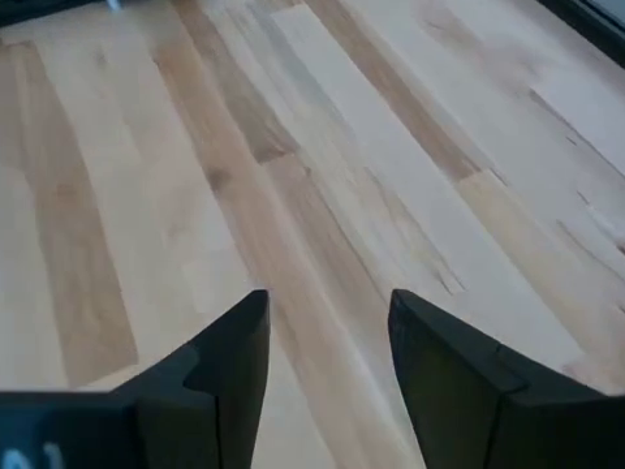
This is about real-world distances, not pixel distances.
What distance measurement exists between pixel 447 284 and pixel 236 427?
0.837 feet

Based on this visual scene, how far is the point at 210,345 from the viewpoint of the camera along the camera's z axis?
0.237 ft

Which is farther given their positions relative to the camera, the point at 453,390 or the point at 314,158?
the point at 314,158

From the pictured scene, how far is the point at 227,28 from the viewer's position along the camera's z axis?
0.437 meters

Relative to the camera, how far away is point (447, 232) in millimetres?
322

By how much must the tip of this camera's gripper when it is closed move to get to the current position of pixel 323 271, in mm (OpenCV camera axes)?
(3, 7, 194)

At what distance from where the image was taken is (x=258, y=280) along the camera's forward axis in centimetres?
29.9

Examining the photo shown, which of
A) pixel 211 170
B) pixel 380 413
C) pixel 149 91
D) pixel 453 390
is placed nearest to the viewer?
pixel 453 390

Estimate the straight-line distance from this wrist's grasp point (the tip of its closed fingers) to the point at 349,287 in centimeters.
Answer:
19.1

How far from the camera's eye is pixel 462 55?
422mm

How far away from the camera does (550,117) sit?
1.253ft

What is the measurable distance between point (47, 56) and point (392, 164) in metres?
0.357

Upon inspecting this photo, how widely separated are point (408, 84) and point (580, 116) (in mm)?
152

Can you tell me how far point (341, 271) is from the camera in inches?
11.98

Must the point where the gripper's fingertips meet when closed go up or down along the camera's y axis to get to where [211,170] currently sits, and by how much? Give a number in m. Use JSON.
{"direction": "up", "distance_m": 0.072}

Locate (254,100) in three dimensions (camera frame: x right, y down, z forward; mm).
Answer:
(-53, -122, 385)

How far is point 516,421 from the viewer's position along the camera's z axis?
0.057 metres

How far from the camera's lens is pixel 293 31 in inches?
17.11

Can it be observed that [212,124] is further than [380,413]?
Yes

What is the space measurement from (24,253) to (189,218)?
125mm

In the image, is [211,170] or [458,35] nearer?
[211,170]

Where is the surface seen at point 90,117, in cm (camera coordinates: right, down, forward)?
(-20.0, -10.5, 37.1)

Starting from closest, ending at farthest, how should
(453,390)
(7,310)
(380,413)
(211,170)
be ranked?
(453,390) → (380,413) → (7,310) → (211,170)

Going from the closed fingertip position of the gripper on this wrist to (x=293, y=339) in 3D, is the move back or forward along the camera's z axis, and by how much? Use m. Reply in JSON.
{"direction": "forward", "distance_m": 0.170}

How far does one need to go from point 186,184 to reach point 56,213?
103 mm

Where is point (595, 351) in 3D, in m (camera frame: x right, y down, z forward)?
(0.183, 0.075, 0.281)

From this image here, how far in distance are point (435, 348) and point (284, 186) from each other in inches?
10.65
